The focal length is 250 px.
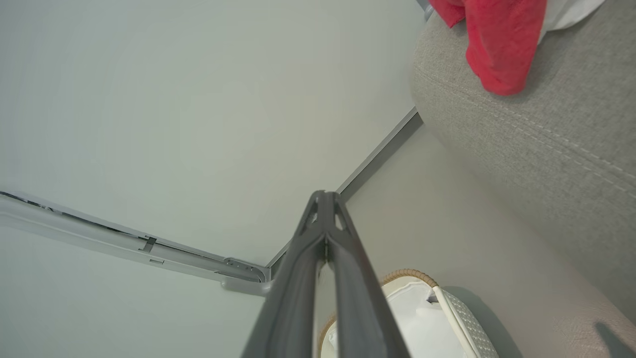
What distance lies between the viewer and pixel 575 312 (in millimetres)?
320

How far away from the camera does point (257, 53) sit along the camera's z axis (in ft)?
1.770

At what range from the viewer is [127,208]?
70.1cm

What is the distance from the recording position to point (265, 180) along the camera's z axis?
730 millimetres

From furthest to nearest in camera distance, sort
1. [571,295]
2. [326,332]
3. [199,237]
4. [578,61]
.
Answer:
[199,237] → [326,332] → [571,295] → [578,61]

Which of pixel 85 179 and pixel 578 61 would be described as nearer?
pixel 578 61

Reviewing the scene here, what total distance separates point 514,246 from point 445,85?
1.102 feet

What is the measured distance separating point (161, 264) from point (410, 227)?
700 millimetres

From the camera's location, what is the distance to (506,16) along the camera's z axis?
0.141 metres

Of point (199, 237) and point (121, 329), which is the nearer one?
point (121, 329)

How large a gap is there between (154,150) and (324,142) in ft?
1.465

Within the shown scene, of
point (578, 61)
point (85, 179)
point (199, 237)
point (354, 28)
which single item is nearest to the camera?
point (578, 61)

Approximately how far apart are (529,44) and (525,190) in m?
0.114

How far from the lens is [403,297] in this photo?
1.419 feet

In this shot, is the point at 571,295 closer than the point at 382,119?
Yes

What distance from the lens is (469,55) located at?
0.209 m

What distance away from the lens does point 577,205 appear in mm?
153

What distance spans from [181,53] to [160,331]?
653mm

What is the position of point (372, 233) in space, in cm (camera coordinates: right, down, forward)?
(15.8, 15.8, 70.2)

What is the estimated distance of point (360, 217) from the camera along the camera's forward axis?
0.771 m

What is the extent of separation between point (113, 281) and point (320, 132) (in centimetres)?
65.2

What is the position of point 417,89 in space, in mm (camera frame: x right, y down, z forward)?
(137, -122, 332)

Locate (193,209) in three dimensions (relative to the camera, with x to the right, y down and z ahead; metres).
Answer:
(-0.381, 0.094, 0.745)
